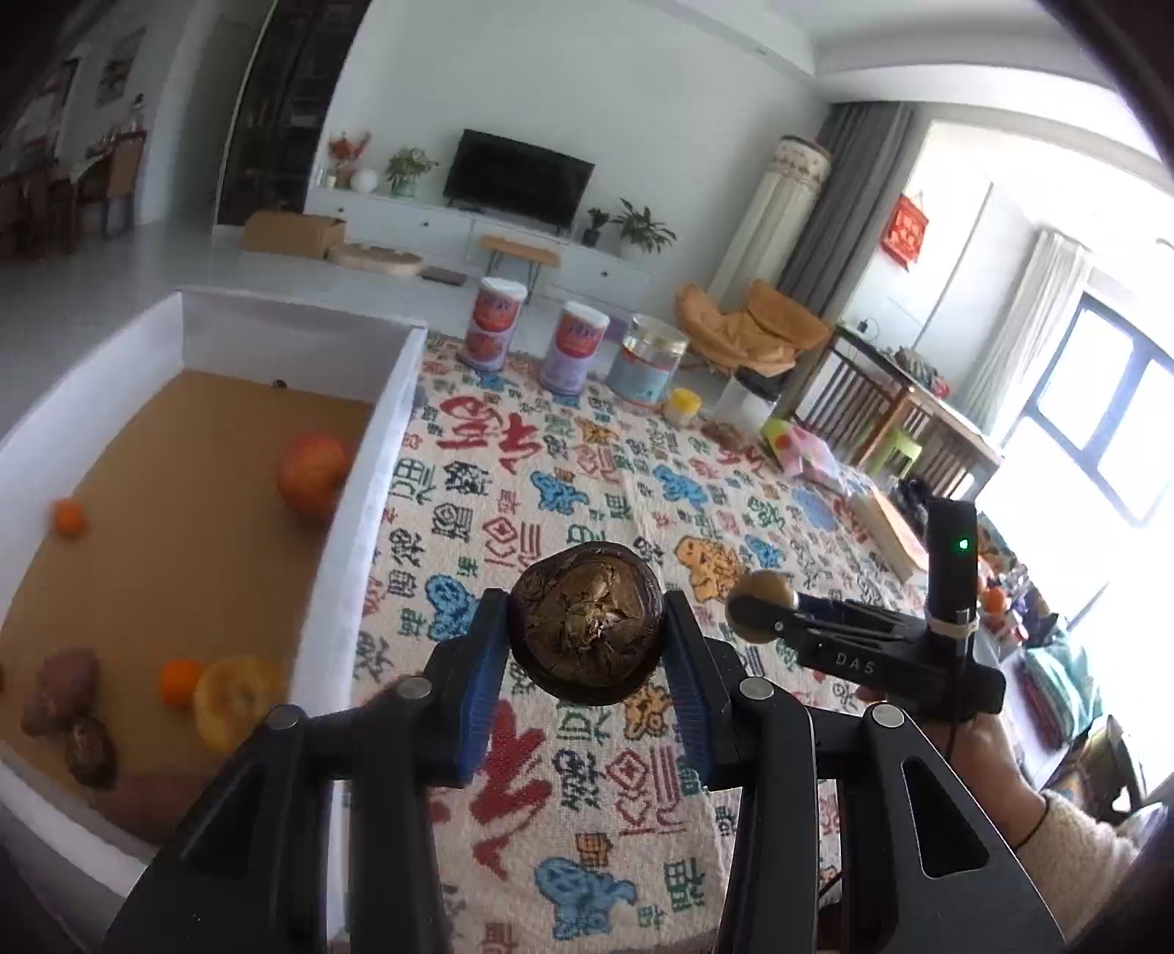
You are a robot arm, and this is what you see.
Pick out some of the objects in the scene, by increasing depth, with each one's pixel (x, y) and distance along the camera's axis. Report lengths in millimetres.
yellow round fruit: [231, 696]; 154 mm
red apple: [314, 469]; 276 mm
pink and white can: [491, 328]; 563 mm
pink and white can: [580, 328]; 567 mm
clear plastic jar: [651, 350]; 609 mm
clear plastic jar: [747, 401]; 662 mm
small yellow container: [682, 404]; 672 mm
orange leather chair: [767, 337]; 2246 mm
black television: [502, 174]; 2342 mm

